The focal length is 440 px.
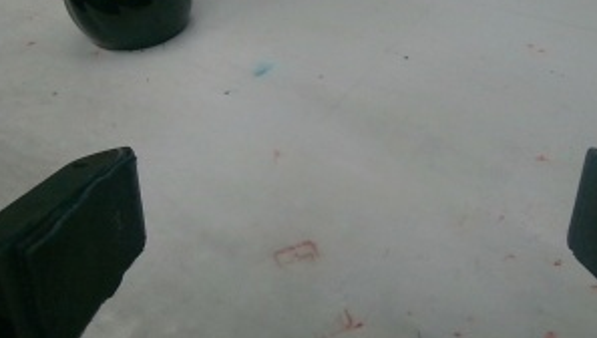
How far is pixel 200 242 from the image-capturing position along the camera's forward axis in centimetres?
15.1

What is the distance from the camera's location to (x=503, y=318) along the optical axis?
0.125m

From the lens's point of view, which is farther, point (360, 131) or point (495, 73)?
point (495, 73)

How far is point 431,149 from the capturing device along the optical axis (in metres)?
0.173

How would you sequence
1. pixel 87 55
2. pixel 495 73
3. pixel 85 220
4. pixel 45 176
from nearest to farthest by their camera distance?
pixel 85 220 → pixel 45 176 → pixel 495 73 → pixel 87 55

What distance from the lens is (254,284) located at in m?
0.139

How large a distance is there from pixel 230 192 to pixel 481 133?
105 mm

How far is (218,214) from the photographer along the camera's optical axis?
158 mm

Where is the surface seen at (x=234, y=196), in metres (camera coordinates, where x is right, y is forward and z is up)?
(-0.023, 0.164, -0.010)

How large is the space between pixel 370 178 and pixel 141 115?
0.107 meters

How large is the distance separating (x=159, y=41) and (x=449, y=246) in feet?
0.601

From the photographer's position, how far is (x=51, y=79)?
224 mm

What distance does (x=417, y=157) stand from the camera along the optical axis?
170mm

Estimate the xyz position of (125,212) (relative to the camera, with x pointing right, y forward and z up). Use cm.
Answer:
(-3.2, 8.2, -0.8)

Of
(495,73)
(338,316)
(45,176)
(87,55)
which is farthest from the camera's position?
(87,55)

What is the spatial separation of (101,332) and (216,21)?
182 mm

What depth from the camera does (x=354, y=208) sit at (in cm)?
15.6

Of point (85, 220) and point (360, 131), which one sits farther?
point (360, 131)

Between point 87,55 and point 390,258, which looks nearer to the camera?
point 390,258

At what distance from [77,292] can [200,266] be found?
0.076m

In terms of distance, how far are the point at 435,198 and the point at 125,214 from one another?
0.361ft

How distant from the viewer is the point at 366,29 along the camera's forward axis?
238 mm

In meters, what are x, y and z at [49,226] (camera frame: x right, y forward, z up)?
(-0.035, 0.063, -0.008)
